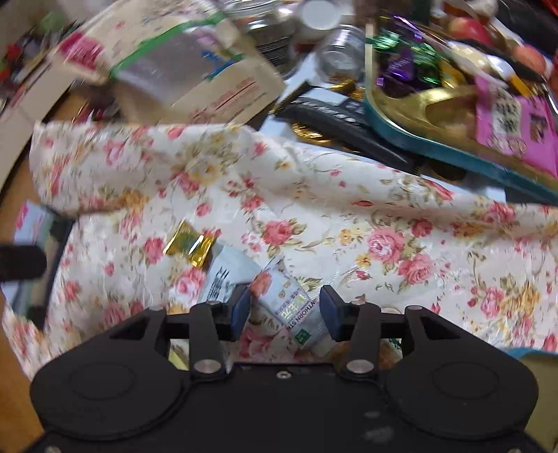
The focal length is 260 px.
Report the depth value at the spot at (250, 67). Roughly is fine.

22 cm

Please tell me the depth of the small white hawthorn packet at pixel (292, 307) as seen from the camera. Roughly is fine.

16 cm

Looking at this photo, is the spot at (194, 298) farther from the camera than the spot at (342, 17)? Write 1 for yes and 0 for no.

0

What is the Euclidean distance between the small white hawthorn packet at pixel (292, 307) and the spot at (250, 67)? Roughly is fine.

22 cm

Tell me which of the spot at (352, 66) and the spot at (155, 97) is more distant from the lens.

The spot at (352, 66)

Is the spot at (391, 296) nearer the camera than the spot at (344, 87), or is it the reverse?

The spot at (391, 296)

